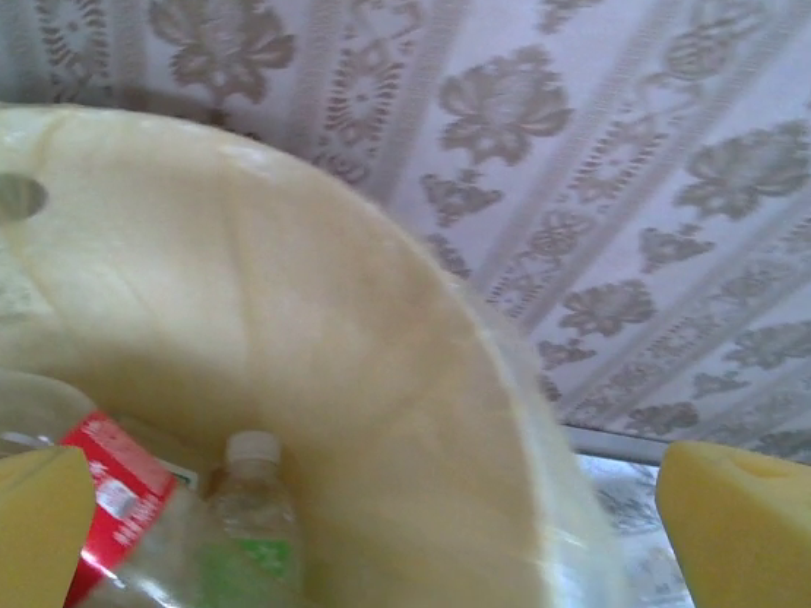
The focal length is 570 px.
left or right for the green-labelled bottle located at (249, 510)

Left

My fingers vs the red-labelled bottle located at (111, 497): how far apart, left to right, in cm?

Left 9.4 cm

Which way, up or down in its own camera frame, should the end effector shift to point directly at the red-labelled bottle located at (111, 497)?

Down

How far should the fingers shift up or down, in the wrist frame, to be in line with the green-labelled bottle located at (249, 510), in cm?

Down 19.2 cm

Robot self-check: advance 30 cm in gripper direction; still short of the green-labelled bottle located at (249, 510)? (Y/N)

N

